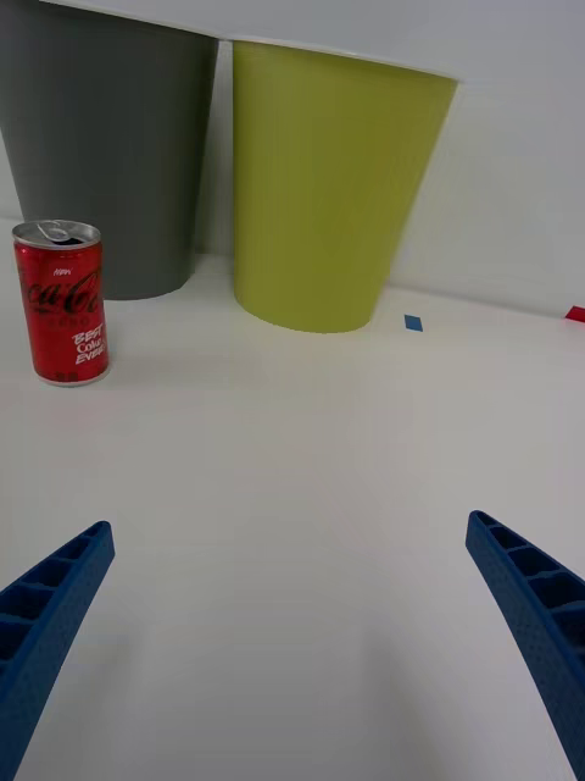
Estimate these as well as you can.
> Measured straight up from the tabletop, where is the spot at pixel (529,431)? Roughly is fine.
Around 0.00 m
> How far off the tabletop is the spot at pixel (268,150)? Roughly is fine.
Around 0.16 m
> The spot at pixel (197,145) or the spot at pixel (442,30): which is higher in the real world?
The spot at pixel (442,30)
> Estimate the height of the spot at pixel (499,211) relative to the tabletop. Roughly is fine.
Around 0.11 m
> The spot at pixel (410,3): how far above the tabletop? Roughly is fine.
Around 0.29 m
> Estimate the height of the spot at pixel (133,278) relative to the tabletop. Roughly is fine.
Around 0.02 m
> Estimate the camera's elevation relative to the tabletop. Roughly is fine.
Around 0.21 m
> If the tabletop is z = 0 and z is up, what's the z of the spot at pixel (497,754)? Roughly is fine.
Around 0.00 m
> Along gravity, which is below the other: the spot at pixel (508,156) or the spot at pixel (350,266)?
The spot at pixel (350,266)
